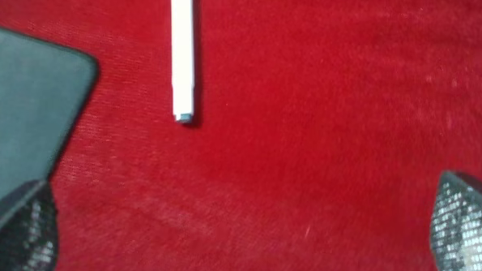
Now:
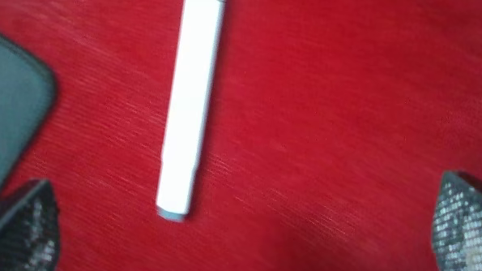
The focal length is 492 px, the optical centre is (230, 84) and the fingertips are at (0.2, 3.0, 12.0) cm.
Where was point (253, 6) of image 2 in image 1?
out of view
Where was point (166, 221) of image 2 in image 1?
[182, 132]
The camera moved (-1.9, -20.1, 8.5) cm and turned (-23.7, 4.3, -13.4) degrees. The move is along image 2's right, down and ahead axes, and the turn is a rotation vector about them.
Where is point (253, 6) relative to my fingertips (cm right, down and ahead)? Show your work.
Match in image 1: out of view, so can't triangulate
Estimated depth ≈ 26.1 cm
Right of the camera = (x − centre x) × depth ÷ focal length = (253 − 230) × 26.1 ÷ 492 = 1.2 cm
Down from the camera = (y − centre y) × depth ÷ focal length = (6 − 84) × 26.1 ÷ 492 = -4.1 cm
From the fingertips = (right, down, depth) − fingertips = (1.2, -4.1, 26.1) − (0.2, 3.0, 12.0) = (1.0, -7.1, 14.1) cm
Would closing now pinch that exact spot? no
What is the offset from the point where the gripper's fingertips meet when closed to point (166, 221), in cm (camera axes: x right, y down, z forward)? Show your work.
Match in image 1: (182, 132)
Lens distortion: small
Corrected for the turn = (182, 132) rotated by (23.7, -4.3, 13.4) degrees = (155, -94)
Disparity in y = -94 − 221 = -315 px
Pixels from centre = -94 − 84 = -178 px
Depth = (focal length × move down − pixels from centre × move ahead) ÷ disparity = (492 × (-20.1) − (-178) × 8.5) ÷ (-315) = (-9889.2 − (-1513)) ÷ (-315) = -8376.2 ÷ (-315) = 26.6 cm
Right of the camera = (x − centre x) × depth ÷ focal length = (166 − 230) × 26.6 ÷ 492 = -3.5 cm
Down from the camera = (y − centre y) × depth ÷ focal length = (221 − 84) × 26.6 ÷ 492 = 7.4 cm
From the fingertips = (right, down, depth) − fingertips = (-3.5, 7.4, 26.6) − (0.2, 3.0, 12.0) = (-3.7, 4.4, 14.6) cm
Would closing now pinch that exact spot? no
